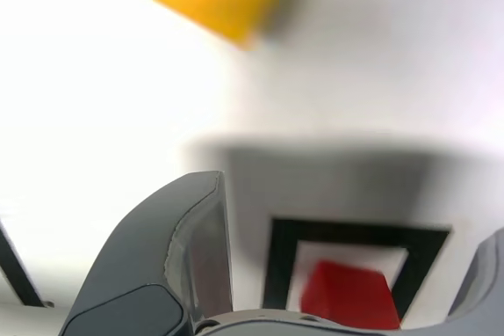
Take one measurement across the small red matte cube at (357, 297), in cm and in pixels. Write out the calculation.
True span ~ 5.0 cm
Endpoints: (306, 286), (394, 305)
Span in the image = sqrt((394 - 306)**2 + (305 - 286)**2) = 90 px
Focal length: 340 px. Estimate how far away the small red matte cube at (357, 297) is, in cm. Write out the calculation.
Depth = focal length * true span / span in the image = 340 * 5.0 / 90 = 18.9 cm
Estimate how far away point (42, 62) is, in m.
0.15
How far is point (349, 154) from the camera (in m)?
0.16
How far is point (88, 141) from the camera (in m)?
0.17
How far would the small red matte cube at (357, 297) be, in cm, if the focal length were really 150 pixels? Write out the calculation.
Depth = focal length * true span / span in the image = 150 * 5.0 / 90 = 8.3 cm
